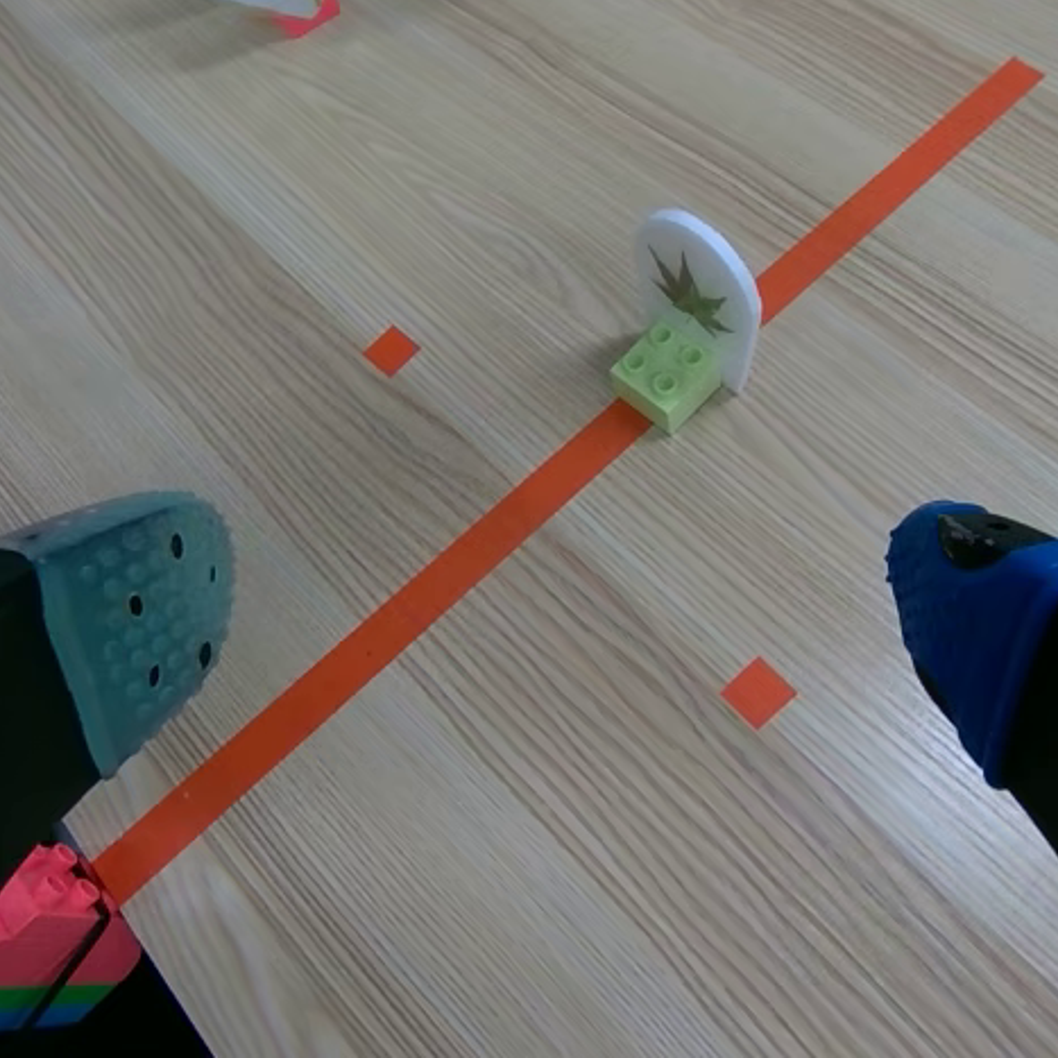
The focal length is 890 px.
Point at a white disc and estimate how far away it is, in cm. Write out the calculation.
Location: (692, 275)
Edges: (638, 242), (756, 337)
Apparent size = √((756 - 638)² + (337 - 242)²) = 151 px
True size ≈ 5.6 cm
Depth = focal length · true size / apparent size = 890 · 5.6 / 151 = 33.0 cm
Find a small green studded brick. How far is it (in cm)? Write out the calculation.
Location: (667, 377)
Edges: (638, 339), (701, 402)
Apparent size = √((701 - 638)² + (402 - 339)²) = 89 px
True size ≈ 3.6 cm
Depth = focal length · true size / apparent size = 890 · 3.6 / 89 = 36.0 cm
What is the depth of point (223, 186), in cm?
44.5
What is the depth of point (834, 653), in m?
0.322
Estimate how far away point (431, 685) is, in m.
0.327
